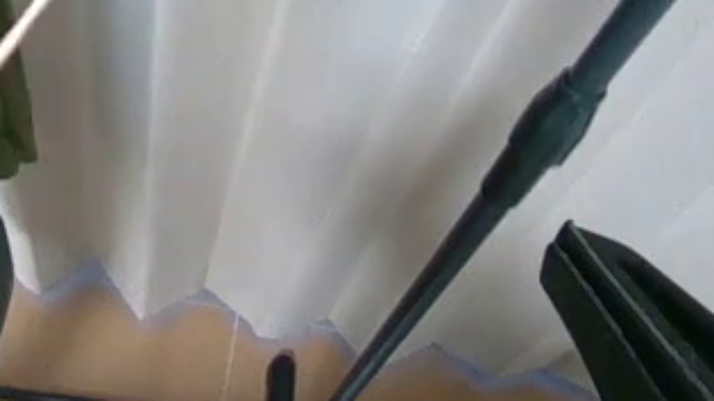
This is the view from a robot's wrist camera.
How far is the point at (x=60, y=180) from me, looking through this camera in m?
The depth is 0.886 m.

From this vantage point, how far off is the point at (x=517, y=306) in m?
The camera is 1.109 m from the point at (x=517, y=306).

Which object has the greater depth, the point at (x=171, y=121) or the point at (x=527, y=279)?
That would be the point at (x=527, y=279).

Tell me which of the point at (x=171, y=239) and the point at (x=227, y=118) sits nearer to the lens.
The point at (x=227, y=118) is nearer.

